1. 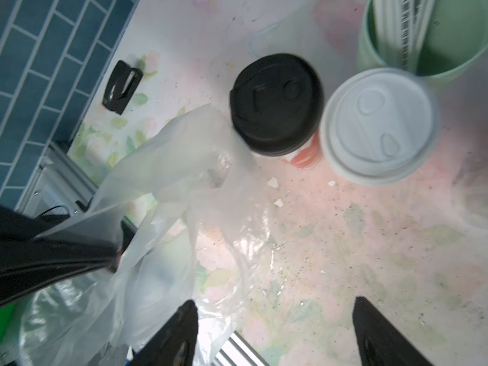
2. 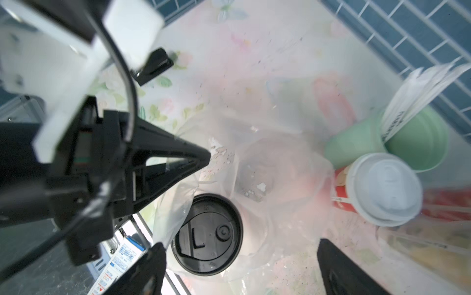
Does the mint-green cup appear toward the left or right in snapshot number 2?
Right.

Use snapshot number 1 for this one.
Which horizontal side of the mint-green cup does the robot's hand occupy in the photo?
Left.

